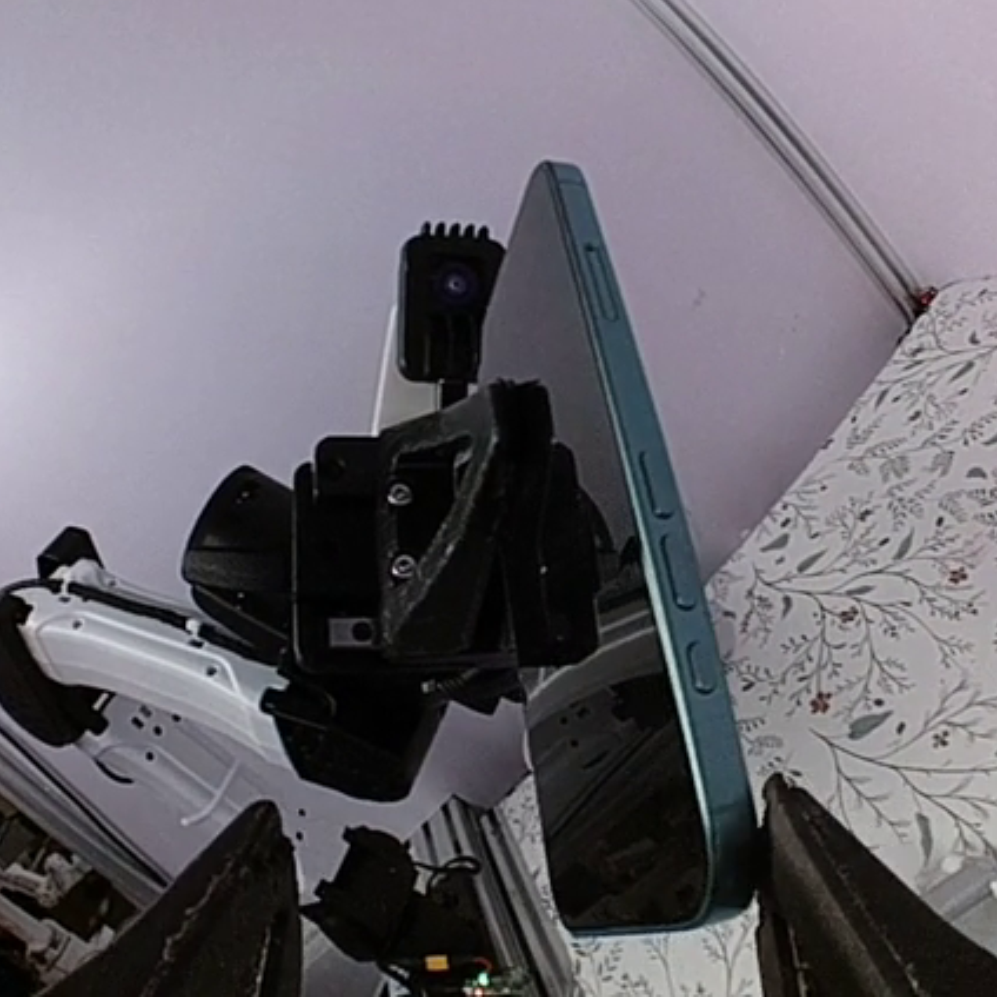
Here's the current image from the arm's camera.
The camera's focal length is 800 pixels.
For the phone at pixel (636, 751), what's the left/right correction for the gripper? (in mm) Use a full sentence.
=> The lateral offset of the phone at pixel (636, 751) from the gripper fingertips is 16 millimeters to the right.
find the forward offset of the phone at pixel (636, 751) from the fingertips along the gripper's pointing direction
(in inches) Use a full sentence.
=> Along where the gripper points, the separation between its tips and the phone at pixel (636, 751) is 0.6 inches.
